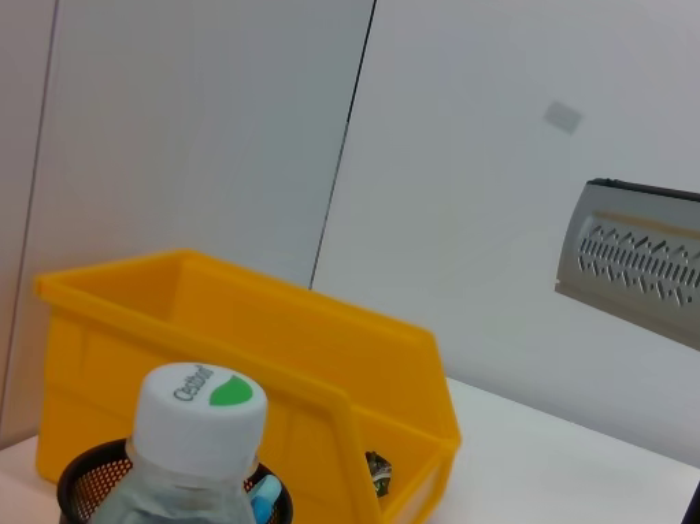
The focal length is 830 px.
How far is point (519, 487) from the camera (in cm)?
62.0
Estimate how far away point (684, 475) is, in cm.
71.5
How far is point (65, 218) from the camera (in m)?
0.496
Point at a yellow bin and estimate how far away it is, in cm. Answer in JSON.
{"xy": [352, 378], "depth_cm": 52.9}
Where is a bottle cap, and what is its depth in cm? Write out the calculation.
Pixel: (200, 420)
Edge pixels: (138, 408), (262, 432)
Size in pixels = √((262 − 138)² + (432 − 408)²) = 126 px
True size ≈ 3.1 cm
Distance from the camera = focal length × true size ÷ size in pixels = 830 × 3.1 ÷ 126 = 20.4 cm
